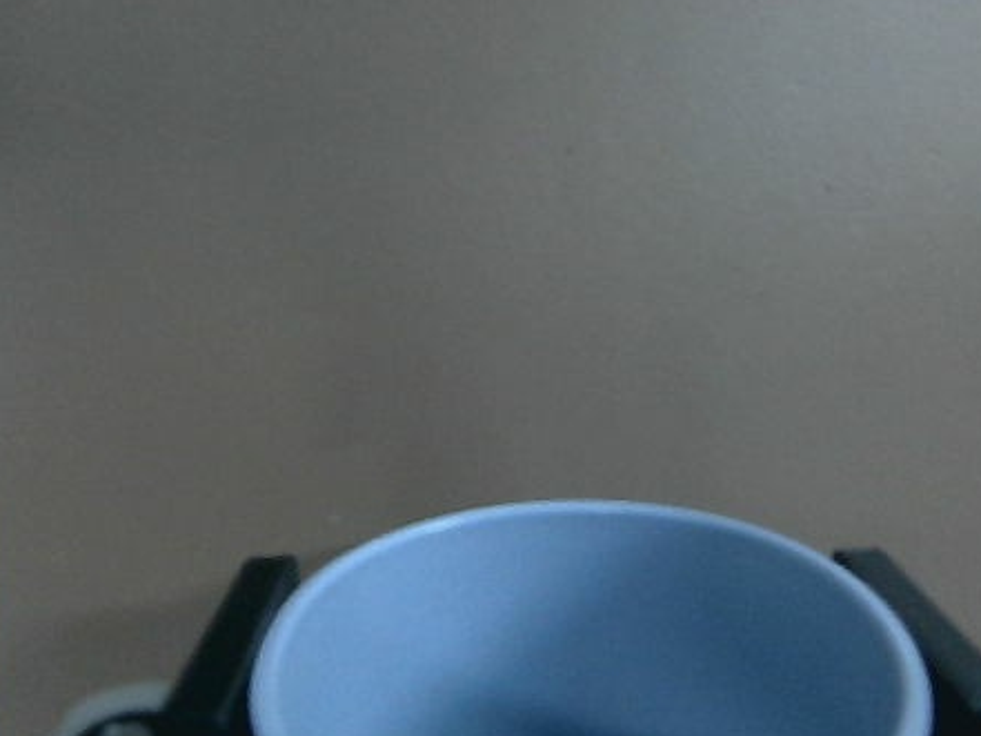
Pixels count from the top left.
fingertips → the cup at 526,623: 7 millimeters.
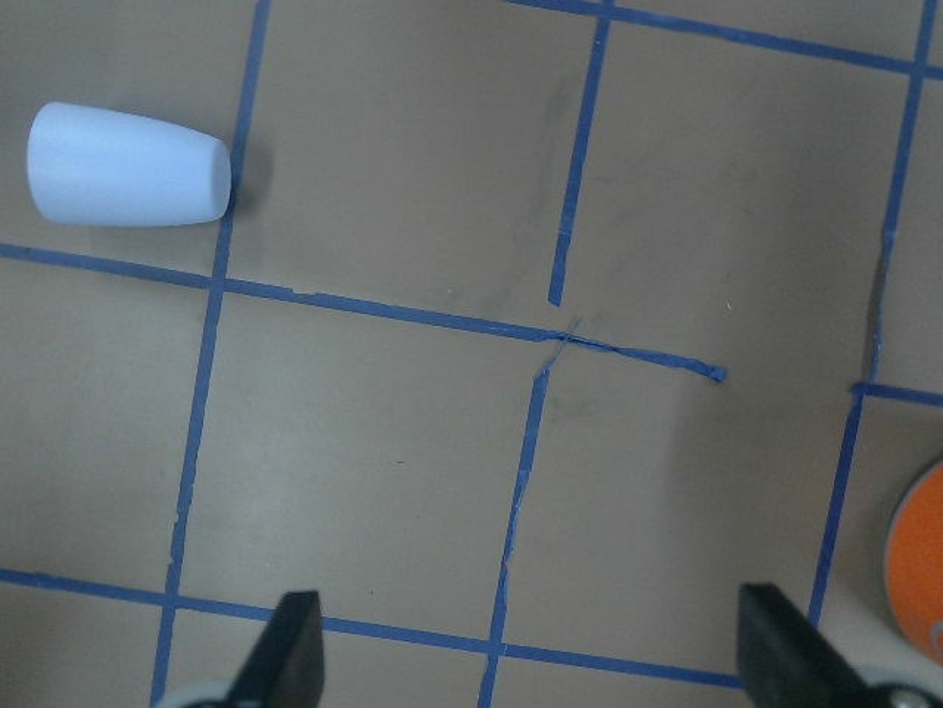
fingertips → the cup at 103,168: 400 millimeters.
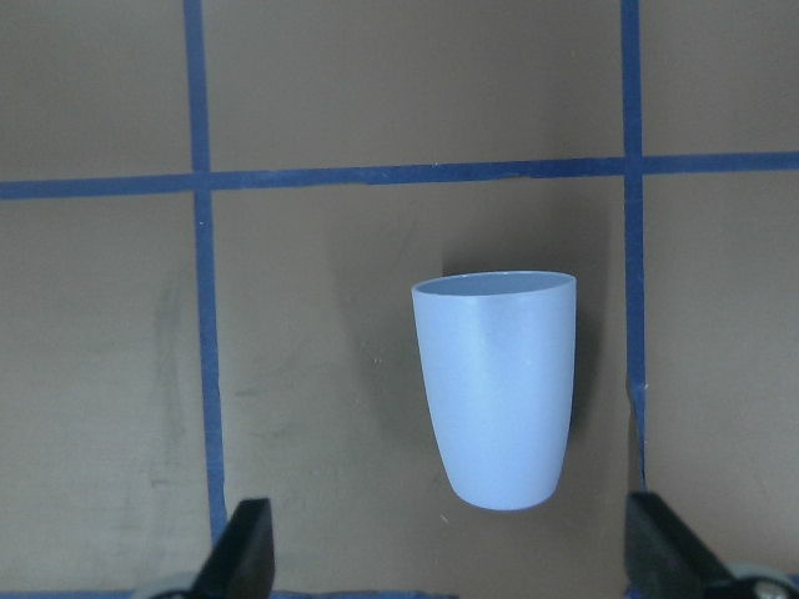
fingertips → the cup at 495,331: 106 millimeters.
